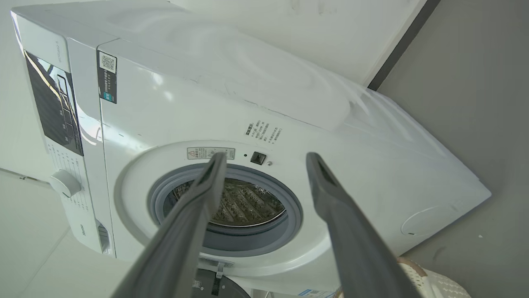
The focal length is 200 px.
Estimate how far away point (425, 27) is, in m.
0.70
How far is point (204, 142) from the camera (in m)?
0.34
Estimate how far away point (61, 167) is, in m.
0.38
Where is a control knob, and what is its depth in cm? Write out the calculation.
Position in the image: (65, 183)
Opposite edges: (54, 172), (75, 194)
Size in pixels = sqrt((75 - 54)^2 + (194 - 172)^2) = 30 px
Actual size ≈ 5.5 cm
Distance = focal length * actual size / size in pixels = 200 * 5.5 / 30 = 36.7 cm
